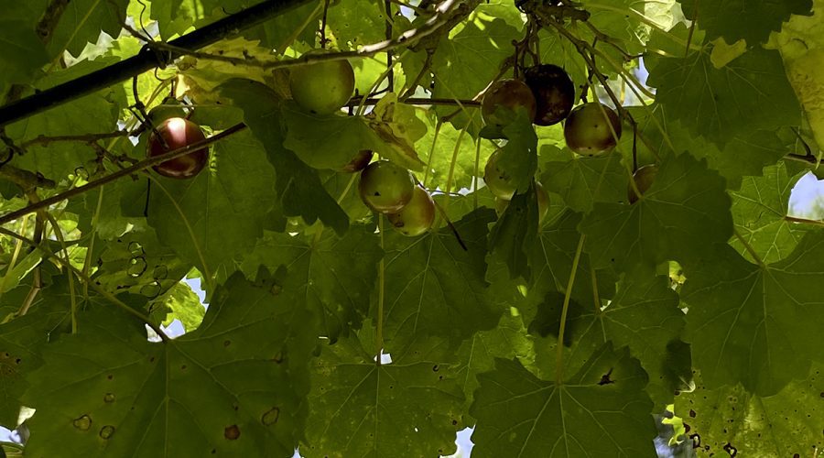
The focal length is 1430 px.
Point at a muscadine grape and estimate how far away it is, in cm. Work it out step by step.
Position in the image: (322, 85)
Endpoints: (291, 91), (353, 80)
Size in pixels = sqrt((353 - 291)^2 + (91 - 80)^2) = 63 px
True size: about 2.3 cm
Distance = focal length * true size / size in pixels = 1430 * 2.3 / 63 = 52.2 cm
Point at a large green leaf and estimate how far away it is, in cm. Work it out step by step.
Position in the image: (284, 161)
Endpoints: (236, 79), (339, 233)
Size in pixels = sqrt((339 - 236)^2 + (233 - 79)^2) = 185 px
True size: about 6.6 cm
Distance = focal length * true size / size in pixels = 1430 * 6.6 / 185 = 51.0 cm
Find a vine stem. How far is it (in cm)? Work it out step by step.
Position in the image: (380, 296)
Endpoints: (378, 364), (380, 213)
Size in pixels = sqrt((380 - 378)^2 + (364 - 213)^2) = 151 px
True size: about 6.3 cm
Distance = focal length * true size / size in pixels = 1430 * 6.3 / 151 = 59.7 cm
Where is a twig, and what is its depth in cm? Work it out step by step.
Position in the image: (417, 102)
Endpoints: (349, 101), (480, 103)
Size in pixels = sqrt((480 - 349)^2 + (103 - 101)^2) = 131 px
True size: about 5.3 cm
Distance = focal length * true size / size in pixels = 1430 * 5.3 / 131 = 57.9 cm
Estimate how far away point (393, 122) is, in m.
0.531
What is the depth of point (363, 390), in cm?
60.6
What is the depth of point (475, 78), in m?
0.645
